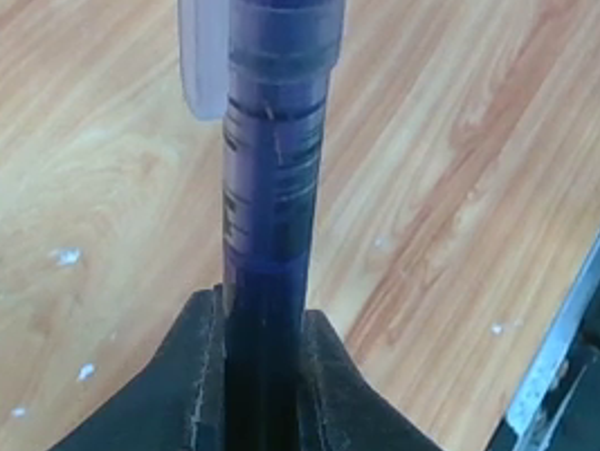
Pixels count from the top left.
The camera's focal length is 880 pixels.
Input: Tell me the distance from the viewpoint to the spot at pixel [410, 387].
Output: The depth is 34.0cm.
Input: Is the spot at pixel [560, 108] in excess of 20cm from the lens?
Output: Yes.
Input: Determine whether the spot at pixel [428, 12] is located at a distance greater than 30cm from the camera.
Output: Yes.
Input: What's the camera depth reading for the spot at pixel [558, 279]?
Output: About 37.9cm from the camera.
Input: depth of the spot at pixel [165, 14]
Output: Estimated at 37.0cm.
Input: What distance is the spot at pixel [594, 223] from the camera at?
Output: Somewhere near 39.6cm.
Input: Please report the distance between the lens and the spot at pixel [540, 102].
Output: 41.3cm, roughly.
